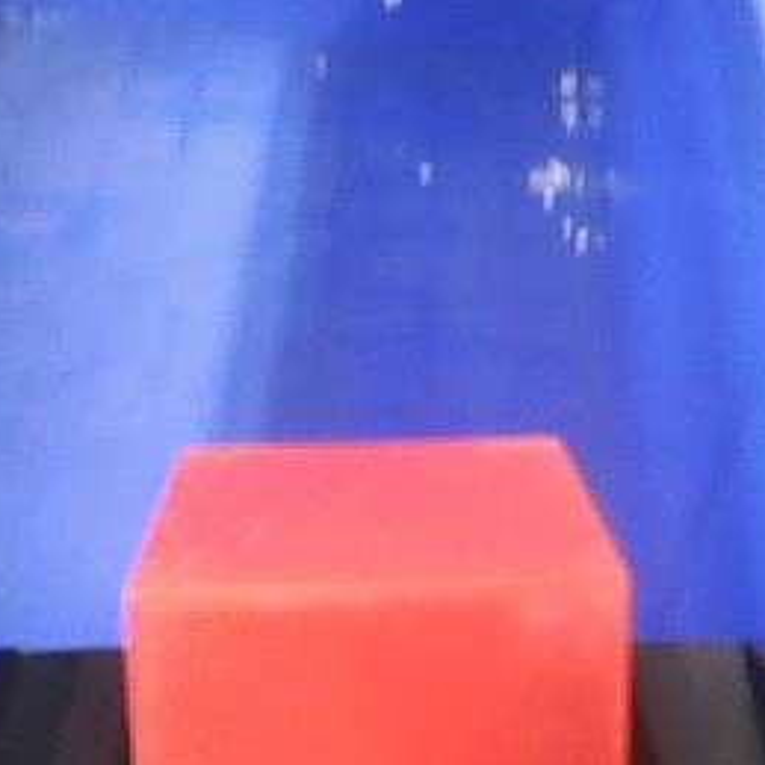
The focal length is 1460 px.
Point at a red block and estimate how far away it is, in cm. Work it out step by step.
Pixel: (379, 725)
Edge pixels: (132, 741), (631, 727)
Size in pixels = sqrt((631 - 132)^2 + (741 - 727)^2) = 499 px
Physical size: about 3.4 cm
Distance = focal length * physical size / size in pixels = 1460 * 3.4 / 499 = 9.9 cm
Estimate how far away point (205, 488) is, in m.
0.118
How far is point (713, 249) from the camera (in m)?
0.361
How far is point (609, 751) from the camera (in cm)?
10.1
